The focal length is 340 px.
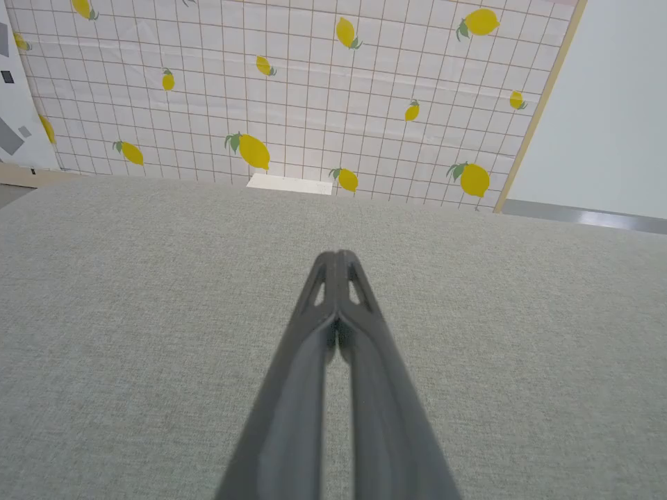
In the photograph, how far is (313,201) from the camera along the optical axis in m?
0.39

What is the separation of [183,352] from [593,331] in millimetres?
291

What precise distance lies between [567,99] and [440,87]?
17.22 inches

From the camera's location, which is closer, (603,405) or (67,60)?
(603,405)

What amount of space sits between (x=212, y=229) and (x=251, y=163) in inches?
24.36

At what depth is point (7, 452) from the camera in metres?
0.15

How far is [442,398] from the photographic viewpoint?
7.88 inches

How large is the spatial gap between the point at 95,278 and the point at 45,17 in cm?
83.6

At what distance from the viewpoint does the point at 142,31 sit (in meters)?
0.70

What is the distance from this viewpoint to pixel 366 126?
0.81 metres

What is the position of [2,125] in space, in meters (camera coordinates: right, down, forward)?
(-0.885, -0.333, 0.838)

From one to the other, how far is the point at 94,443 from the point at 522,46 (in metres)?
0.92

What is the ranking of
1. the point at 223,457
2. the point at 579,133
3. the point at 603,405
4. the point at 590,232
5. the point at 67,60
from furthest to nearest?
the point at 579,133 > the point at 67,60 > the point at 590,232 > the point at 603,405 > the point at 223,457

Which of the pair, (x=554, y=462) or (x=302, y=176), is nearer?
(x=554, y=462)

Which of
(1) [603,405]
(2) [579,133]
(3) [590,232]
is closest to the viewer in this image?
(1) [603,405]

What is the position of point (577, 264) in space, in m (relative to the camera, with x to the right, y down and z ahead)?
(0.236, 0.014, 0.330)

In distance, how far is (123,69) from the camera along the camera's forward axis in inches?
29.64

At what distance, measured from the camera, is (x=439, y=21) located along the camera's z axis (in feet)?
2.24

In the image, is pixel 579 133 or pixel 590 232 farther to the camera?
pixel 579 133

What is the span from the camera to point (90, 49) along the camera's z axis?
0.73 m

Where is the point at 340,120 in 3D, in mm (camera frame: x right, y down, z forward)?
(15, -313, 808)

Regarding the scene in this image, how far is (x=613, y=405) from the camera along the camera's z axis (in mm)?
208

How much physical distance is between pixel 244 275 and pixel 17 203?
0.957 feet
